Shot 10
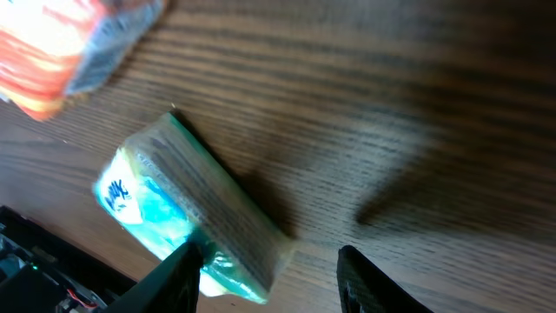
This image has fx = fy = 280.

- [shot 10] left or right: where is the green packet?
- Left.
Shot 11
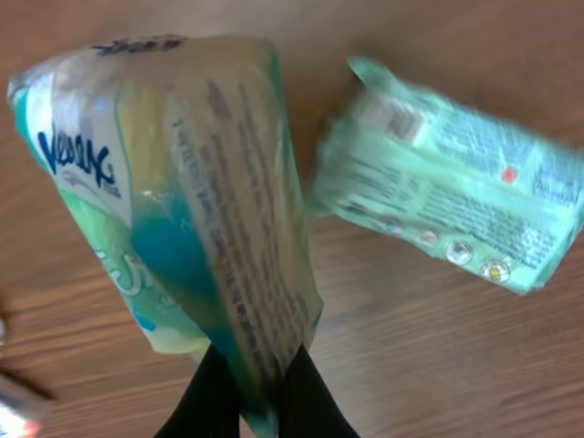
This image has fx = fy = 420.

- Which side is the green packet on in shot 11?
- Right.
